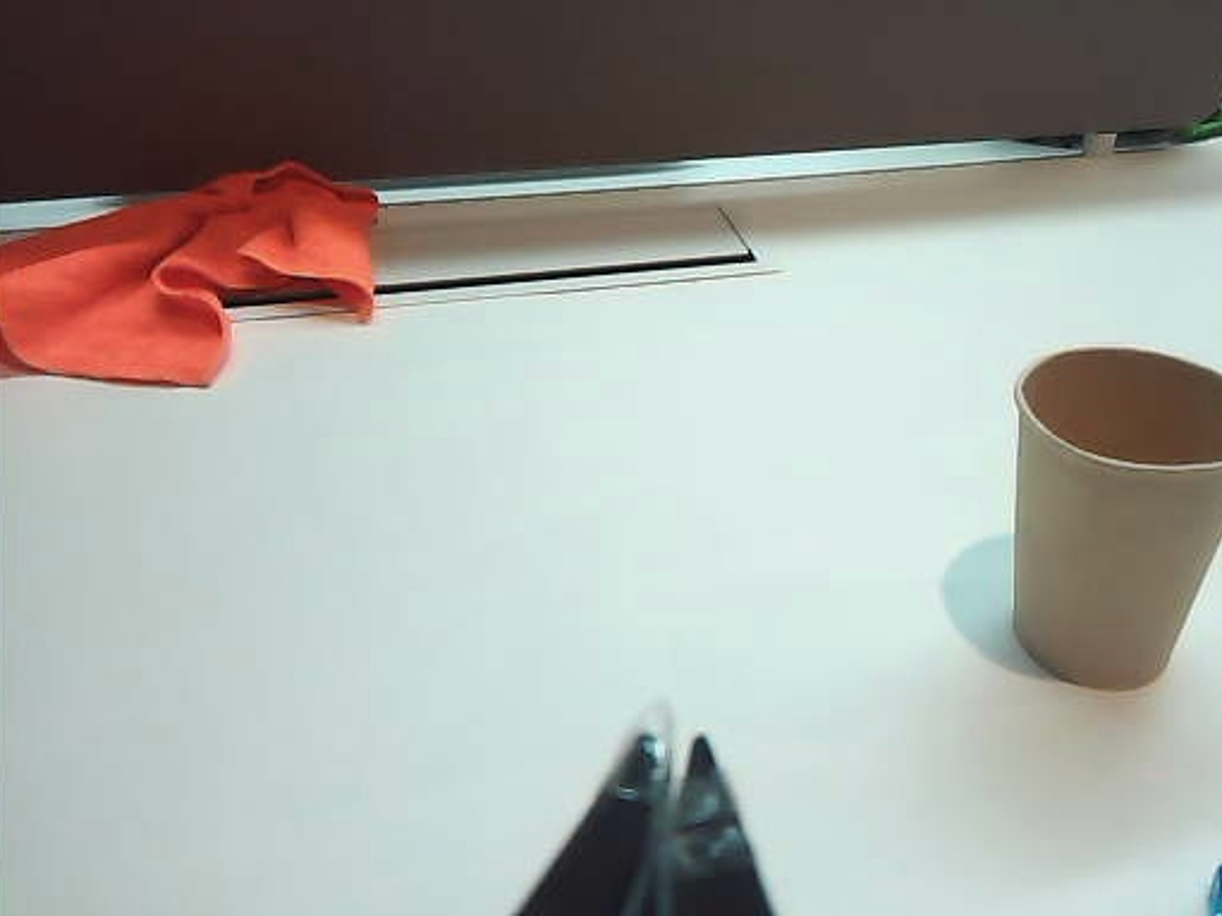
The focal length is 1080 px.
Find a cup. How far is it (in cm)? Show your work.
Position in the image: (1144, 443)
Edge pixels: (1139, 685), (1145, 353)
Apparent size = √((1145 − 1139)² + (685 − 353)²) = 332 px
Real size ≈ 10.9 cm
Distance = focal length × real size / apparent size = 1080 × 10.9 / 332 = 35.5 cm
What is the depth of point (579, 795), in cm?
31.1
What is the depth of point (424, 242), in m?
0.66
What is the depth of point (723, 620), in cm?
37.6
